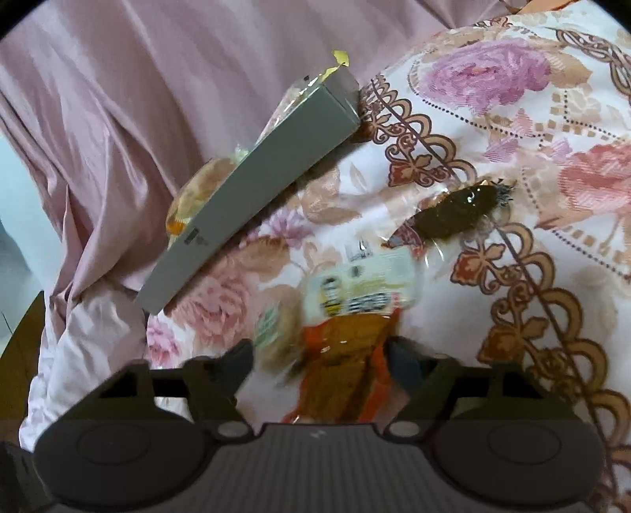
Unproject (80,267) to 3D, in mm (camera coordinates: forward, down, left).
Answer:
(396, -11, 431)

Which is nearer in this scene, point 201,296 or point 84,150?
point 201,296

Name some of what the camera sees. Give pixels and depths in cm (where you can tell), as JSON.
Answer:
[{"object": "white-and-yellow labelled packet", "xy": [363, 291], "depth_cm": 18.0}, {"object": "orange-edged packet", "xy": [343, 355]}, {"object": "grey tray", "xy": [252, 193], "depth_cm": 20.6}, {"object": "dark brown strip", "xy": [458, 214], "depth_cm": 15.3}]

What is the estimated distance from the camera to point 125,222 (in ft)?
1.41

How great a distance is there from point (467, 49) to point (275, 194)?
183 mm

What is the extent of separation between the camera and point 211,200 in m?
0.21

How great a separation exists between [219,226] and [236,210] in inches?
0.94

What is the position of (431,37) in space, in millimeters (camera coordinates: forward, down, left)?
(217, -250, -119)

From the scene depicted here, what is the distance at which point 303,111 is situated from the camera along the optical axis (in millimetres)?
160

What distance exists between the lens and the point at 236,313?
29.7 centimetres

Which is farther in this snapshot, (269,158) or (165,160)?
(165,160)

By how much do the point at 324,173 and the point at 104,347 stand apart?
1.536ft

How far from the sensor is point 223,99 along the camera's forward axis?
46.1 cm

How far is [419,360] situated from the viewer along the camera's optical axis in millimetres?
96

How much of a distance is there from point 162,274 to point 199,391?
250 mm

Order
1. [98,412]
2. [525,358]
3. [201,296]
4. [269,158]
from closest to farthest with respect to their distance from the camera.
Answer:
[98,412]
[525,358]
[269,158]
[201,296]

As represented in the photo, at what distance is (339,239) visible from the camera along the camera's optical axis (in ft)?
0.72

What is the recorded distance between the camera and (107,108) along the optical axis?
14.36 inches
